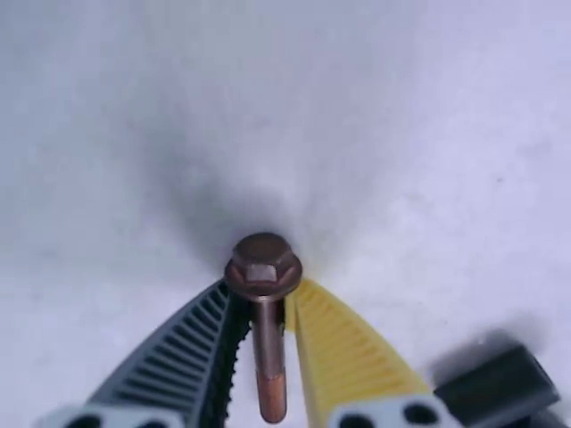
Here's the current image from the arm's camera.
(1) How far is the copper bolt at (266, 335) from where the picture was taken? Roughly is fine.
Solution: 12 centimeters.
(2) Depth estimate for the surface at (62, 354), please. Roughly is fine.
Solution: 14 centimeters.
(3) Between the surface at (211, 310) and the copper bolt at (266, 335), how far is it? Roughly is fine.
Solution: 2 centimeters.
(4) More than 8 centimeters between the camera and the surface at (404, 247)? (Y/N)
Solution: Y.
